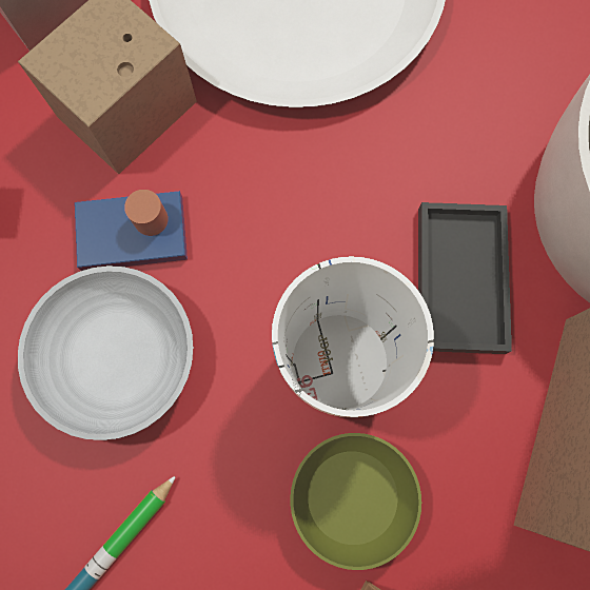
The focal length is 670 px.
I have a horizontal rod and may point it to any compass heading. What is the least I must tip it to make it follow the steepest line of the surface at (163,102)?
Approx. 90 degrees
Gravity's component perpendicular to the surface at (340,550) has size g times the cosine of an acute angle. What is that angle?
Approx. 61 degrees
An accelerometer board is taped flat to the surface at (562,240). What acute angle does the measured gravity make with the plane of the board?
Approx. 6 degrees
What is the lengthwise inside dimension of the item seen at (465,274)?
Approx. 3 inches
